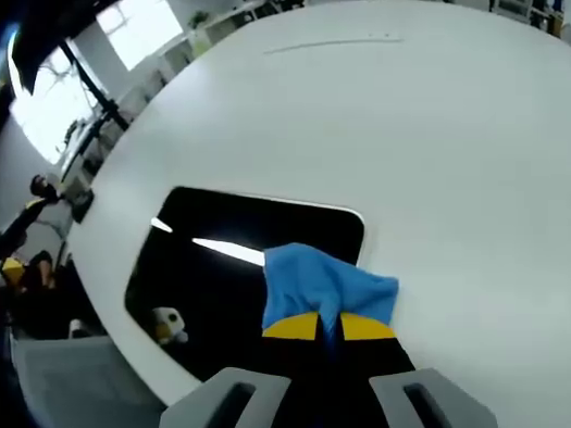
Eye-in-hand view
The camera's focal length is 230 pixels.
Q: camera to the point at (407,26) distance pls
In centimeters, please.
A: ~32.3 centimeters
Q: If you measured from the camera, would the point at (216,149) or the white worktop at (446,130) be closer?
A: the white worktop at (446,130)
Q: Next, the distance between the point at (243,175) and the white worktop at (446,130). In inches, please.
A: ~8.0 inches
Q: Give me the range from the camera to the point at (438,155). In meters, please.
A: ~0.156 meters
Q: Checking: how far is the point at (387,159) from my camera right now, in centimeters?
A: ~17.3 centimeters
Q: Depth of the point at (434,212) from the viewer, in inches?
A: ~5.4 inches
